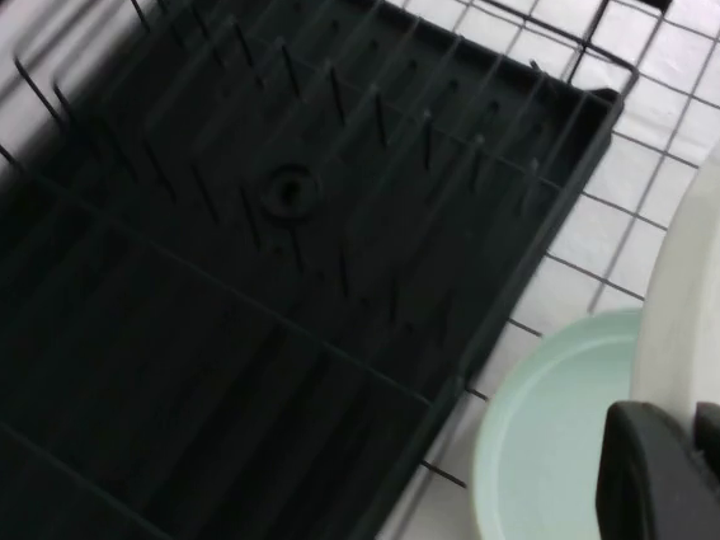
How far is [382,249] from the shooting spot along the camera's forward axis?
44.6 centimetres

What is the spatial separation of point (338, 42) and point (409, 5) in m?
0.058

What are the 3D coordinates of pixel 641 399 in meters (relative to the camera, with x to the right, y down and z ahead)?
(0.040, 0.018, 0.110)

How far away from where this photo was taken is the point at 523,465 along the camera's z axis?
37.5 cm

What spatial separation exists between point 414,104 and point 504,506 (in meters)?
0.248

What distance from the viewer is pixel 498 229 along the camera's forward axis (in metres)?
0.450

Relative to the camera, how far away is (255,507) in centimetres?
39.0

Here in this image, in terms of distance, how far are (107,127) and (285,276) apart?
0.487 feet

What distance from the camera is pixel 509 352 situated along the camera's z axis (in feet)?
1.389

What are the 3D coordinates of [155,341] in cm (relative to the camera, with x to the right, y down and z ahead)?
(-11.2, 3.9, 42.7)

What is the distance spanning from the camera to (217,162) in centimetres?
47.4

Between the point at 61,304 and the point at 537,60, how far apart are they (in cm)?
32.8

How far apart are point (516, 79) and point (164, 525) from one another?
33.2 centimetres

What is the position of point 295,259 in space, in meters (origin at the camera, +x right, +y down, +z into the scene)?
(-0.037, -0.006, 0.445)

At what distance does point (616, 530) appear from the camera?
108 millimetres

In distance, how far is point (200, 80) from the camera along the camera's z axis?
1.633 feet

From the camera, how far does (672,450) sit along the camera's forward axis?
9.6 cm

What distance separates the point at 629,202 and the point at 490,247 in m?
0.090
